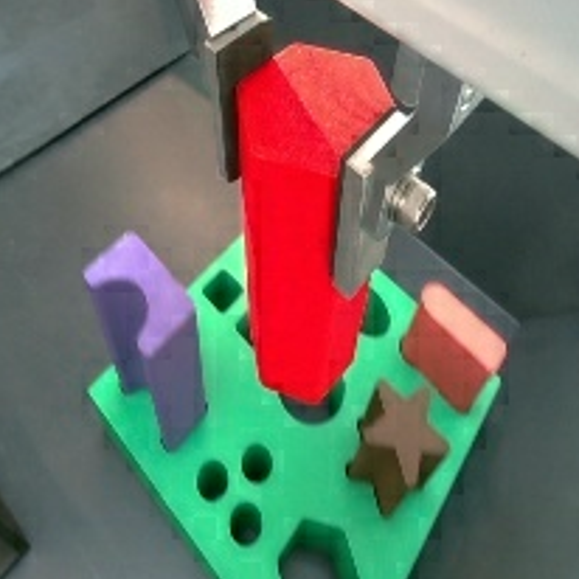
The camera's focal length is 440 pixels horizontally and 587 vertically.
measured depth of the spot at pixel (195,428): 31.4 centimeters.
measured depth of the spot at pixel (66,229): 45.0 centimeters.
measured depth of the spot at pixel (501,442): 35.3 centimeters.
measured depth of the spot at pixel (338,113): 13.3 centimeters.
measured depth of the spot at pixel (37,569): 30.6 centimeters.
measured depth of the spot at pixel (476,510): 32.4 centimeters.
